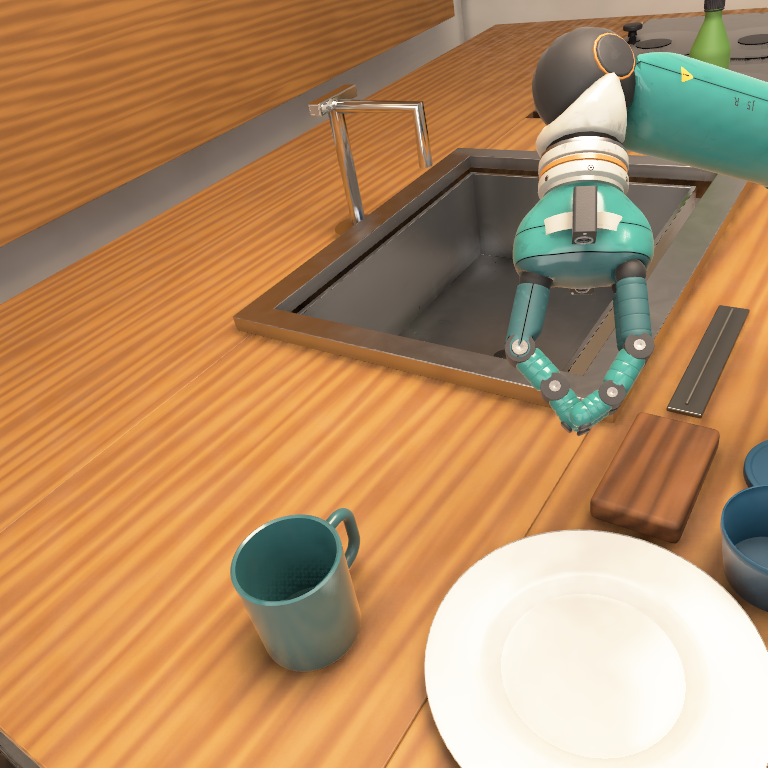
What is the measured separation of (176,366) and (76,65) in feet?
2.797

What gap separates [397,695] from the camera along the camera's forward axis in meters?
0.546

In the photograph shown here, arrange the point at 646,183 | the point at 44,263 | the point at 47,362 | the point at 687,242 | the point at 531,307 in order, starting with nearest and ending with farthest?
1. the point at 531,307
2. the point at 687,242
3. the point at 47,362
4. the point at 646,183
5. the point at 44,263

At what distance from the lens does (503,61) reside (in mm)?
2066

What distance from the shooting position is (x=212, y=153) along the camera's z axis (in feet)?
6.564

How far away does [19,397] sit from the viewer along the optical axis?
100.5cm

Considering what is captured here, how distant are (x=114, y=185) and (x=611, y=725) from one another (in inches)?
59.08

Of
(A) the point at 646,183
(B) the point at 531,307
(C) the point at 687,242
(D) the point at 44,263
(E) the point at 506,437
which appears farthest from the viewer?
(D) the point at 44,263

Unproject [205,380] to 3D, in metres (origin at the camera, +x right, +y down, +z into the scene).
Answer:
(-0.244, -0.005, 0.956)

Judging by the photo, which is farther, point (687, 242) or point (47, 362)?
point (47, 362)

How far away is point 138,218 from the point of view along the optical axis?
6.064ft

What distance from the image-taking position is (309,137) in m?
1.787

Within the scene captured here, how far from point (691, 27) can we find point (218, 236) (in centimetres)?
149.2

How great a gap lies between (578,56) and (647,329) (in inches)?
7.43

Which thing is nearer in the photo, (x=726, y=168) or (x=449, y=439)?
(x=726, y=168)

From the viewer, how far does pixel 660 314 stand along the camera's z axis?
2.798 ft

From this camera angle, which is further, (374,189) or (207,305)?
(374,189)

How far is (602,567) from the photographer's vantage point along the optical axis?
23.21 inches

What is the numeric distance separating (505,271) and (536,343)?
27.2 centimetres

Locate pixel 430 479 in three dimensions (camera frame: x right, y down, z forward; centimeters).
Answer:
(4.8, 9.9, 73.0)

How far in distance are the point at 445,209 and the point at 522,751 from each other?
1.041 m

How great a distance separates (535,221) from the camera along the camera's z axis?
465 millimetres

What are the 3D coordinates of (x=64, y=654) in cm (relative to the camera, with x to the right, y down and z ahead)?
(-28.8, 24.4, 63.2)
